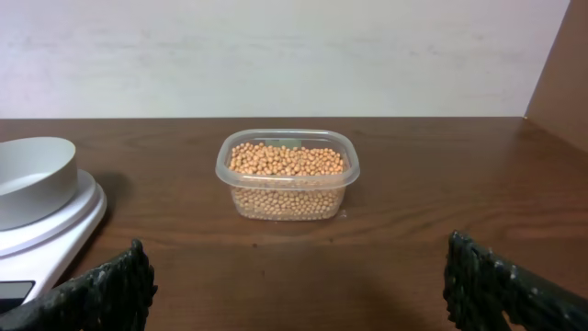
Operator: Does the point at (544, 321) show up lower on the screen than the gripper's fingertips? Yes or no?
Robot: yes
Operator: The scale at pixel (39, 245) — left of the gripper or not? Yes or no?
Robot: yes
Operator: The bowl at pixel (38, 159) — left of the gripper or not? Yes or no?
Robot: yes
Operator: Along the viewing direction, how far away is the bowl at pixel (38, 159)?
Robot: 32.4 centimeters
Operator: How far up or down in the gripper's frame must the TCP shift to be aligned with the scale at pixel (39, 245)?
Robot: down: 11.2 centimeters
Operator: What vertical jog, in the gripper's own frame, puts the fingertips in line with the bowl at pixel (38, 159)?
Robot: down: 5.9 centimeters
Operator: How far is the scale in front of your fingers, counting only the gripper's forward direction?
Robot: 14.6 centimeters
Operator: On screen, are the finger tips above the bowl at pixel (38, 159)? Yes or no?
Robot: no
